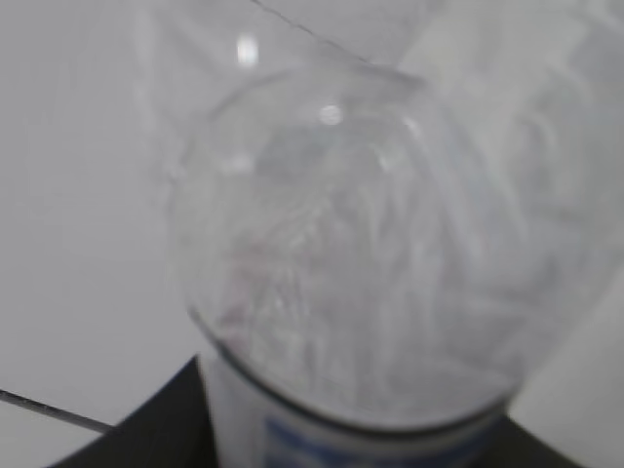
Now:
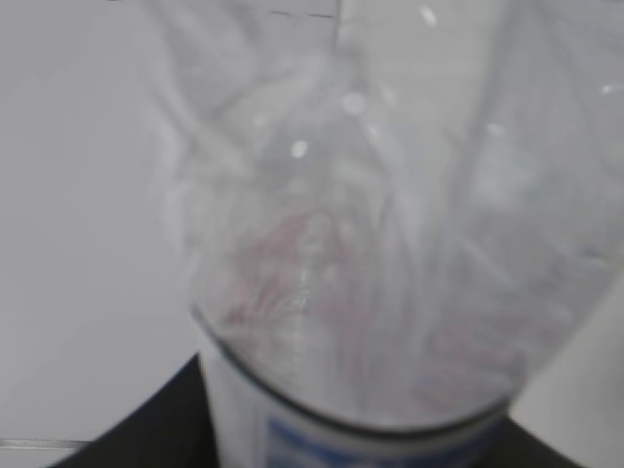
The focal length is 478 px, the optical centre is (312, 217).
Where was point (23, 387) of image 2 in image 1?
out of view
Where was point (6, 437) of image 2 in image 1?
out of view
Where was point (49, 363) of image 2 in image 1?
out of view
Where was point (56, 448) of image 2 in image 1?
out of view
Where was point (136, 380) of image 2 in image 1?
[23, 328]
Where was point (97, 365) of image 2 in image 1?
out of view
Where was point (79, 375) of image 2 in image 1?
out of view
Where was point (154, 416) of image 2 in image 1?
on the gripper
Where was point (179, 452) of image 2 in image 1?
on the gripper
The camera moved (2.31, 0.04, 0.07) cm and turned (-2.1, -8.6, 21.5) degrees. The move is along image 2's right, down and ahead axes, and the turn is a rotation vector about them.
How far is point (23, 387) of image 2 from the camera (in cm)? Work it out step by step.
In image 1: out of view, so can't triangulate
Depth: about 34.4 cm
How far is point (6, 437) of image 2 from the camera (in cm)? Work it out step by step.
In image 1: out of view, so can't triangulate
Depth: about 34.1 cm
